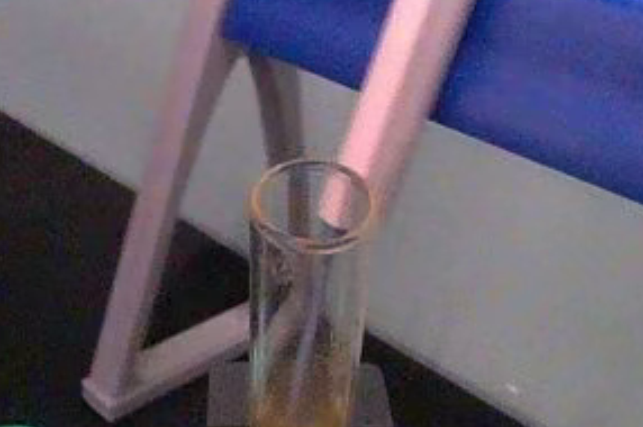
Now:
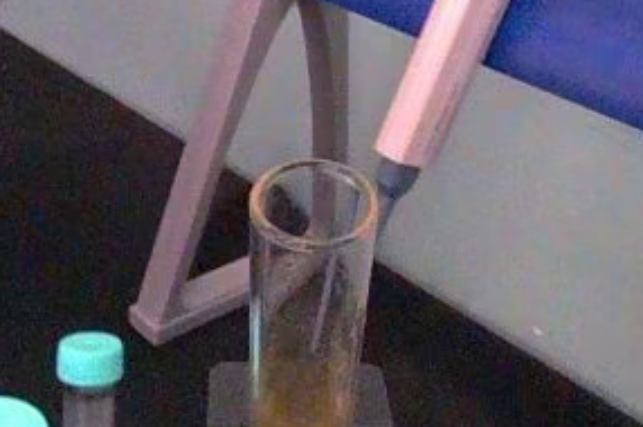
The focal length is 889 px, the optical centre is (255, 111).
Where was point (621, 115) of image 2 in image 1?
[574, 170]
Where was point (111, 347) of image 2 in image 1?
out of view
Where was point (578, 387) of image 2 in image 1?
out of view
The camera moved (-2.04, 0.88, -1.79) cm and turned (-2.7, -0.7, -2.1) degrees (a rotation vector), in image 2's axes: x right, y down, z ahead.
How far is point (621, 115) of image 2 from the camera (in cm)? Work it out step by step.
In image 1: (574, 170)
Lens distortion: small
With the camera's turn undone = (574, 170) rotated by (2.7, 0.7, 2.1) degrees = (584, 140)
Parallax in x = 584 - 621 = -37 px
Pixels from centre = 584 - 255 = 329 px
Depth = (focal length * move right - pixels from centre * move ahead) / parallax = (889 * (-2.04) - 329 * (-1.79)) / (-37) = (-1813.56 - (-588.91)) / (-37) = -1224.65 / (-37) = 33.1 cm
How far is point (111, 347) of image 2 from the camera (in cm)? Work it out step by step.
In image 1: out of view, so can't triangulate
Depth ≈ 29.6 cm
